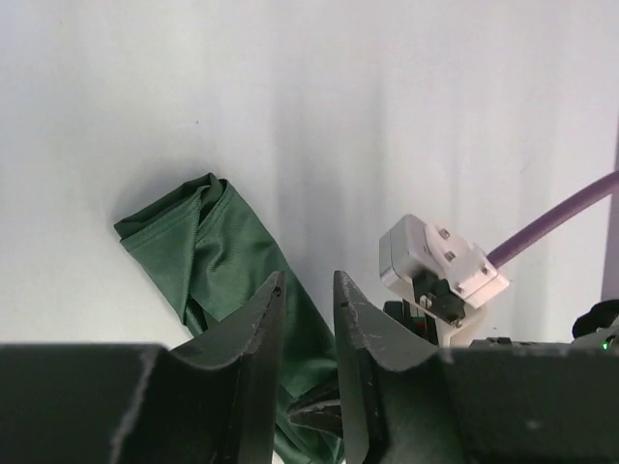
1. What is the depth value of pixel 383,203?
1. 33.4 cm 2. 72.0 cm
1
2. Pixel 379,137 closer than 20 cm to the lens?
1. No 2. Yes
1
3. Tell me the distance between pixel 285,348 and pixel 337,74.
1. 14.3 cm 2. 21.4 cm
2
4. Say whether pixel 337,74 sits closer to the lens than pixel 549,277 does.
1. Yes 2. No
1
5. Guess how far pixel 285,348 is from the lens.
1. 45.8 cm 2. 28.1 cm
2
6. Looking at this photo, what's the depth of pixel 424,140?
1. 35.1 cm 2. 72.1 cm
1
